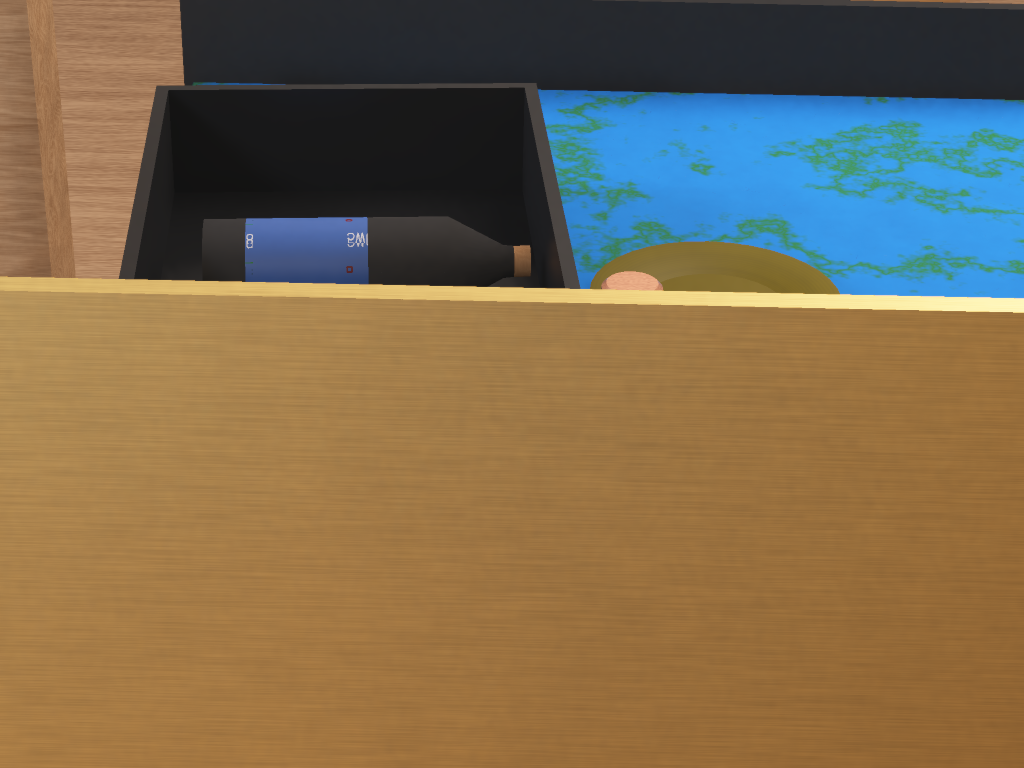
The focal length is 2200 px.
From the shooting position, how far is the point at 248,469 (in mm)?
1458

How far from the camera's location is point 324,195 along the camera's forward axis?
92.81 inches

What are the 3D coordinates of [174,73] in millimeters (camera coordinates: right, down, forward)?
(-723, -666, 4717)

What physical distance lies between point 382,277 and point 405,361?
0.66m

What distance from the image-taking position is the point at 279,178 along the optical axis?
2356 mm

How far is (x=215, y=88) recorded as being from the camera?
230.6 cm

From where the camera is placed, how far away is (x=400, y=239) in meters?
2.08

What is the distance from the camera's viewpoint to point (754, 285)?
2185 millimetres

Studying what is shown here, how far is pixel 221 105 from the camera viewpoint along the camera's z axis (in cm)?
231.2

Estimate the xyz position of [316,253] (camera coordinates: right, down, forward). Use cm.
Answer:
(-18.4, -12.3, 206.7)

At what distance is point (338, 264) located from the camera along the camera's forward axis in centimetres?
206.8

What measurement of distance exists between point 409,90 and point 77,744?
959 mm

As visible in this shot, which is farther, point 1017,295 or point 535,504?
point 1017,295

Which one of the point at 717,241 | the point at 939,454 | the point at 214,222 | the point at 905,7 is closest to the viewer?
the point at 939,454

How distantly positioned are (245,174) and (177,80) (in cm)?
240.6

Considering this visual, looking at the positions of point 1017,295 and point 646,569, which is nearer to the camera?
point 646,569

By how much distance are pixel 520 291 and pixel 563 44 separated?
4.134 ft
